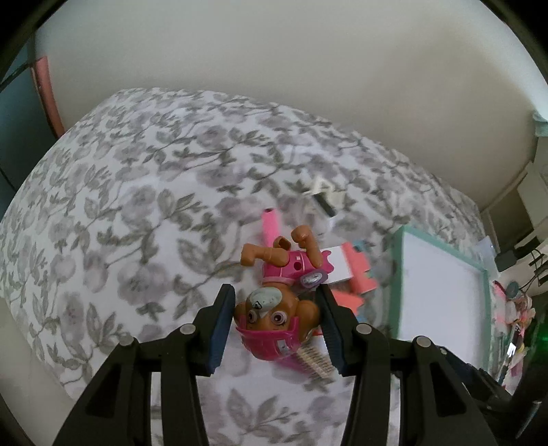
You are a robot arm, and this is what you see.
Checking point (223, 209) against point (410, 350), the one with less depth is point (410, 350).
Of the pair point (293, 165) and point (244, 362), the one farther out is point (293, 165).
Of point (204, 153) and point (370, 164), the more remote from the camera is point (370, 164).
Point (341, 79) appears at a camera distance of 39 cm.
The distance from point (370, 164) to point (244, 362) is 42 cm.
